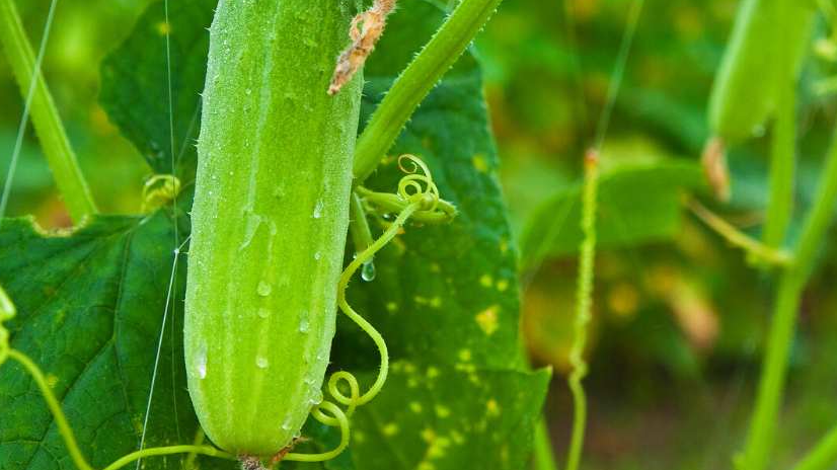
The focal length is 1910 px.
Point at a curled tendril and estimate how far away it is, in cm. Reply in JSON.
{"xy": [405, 211], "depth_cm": 45.0}
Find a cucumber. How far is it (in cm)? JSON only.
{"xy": [270, 185], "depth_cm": 39.8}
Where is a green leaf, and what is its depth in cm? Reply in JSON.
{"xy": [409, 285], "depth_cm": 52.9}
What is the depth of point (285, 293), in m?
0.39
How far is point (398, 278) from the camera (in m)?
0.53
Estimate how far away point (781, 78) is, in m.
0.71
